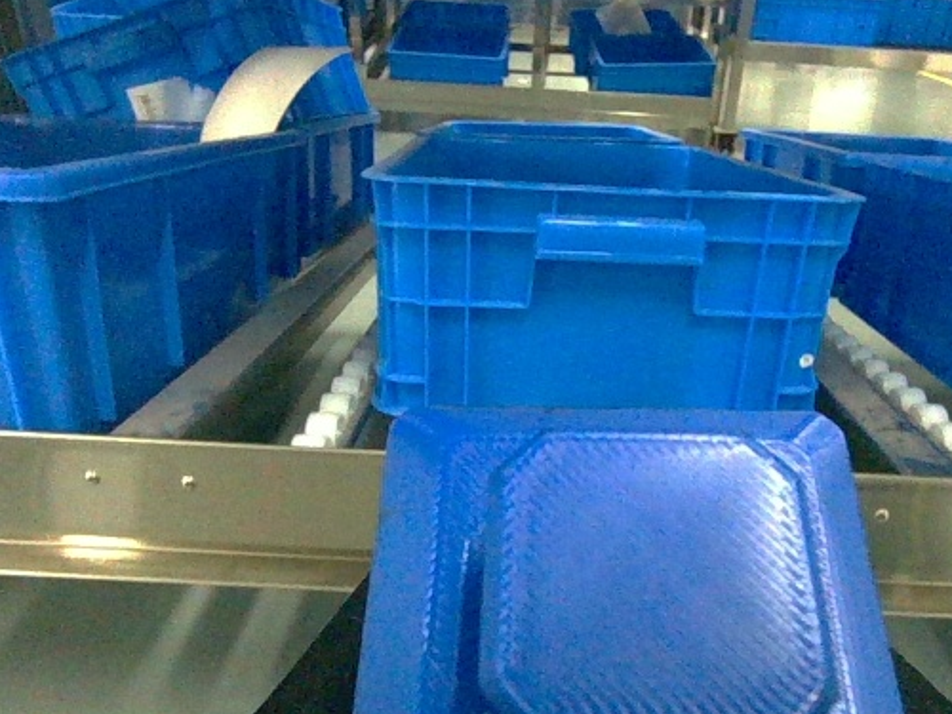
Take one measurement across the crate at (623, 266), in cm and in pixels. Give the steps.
Physical size ≈ 29.5 cm
Opposite edges: (380, 269), (835, 264)
Size in pixels = √((835 − 380)² + (269 − 264)²) = 455 px
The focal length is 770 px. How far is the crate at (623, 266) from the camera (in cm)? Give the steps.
Depth = focal length × physical size / size in pixels = 770 × 29.5 / 455 = 49.9 cm
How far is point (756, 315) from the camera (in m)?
0.51
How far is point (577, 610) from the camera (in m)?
0.06
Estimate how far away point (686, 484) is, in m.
0.07
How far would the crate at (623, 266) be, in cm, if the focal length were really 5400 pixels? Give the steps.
Depth = focal length × physical size / size in pixels = 5400 × 29.5 / 455 = 350.1 cm
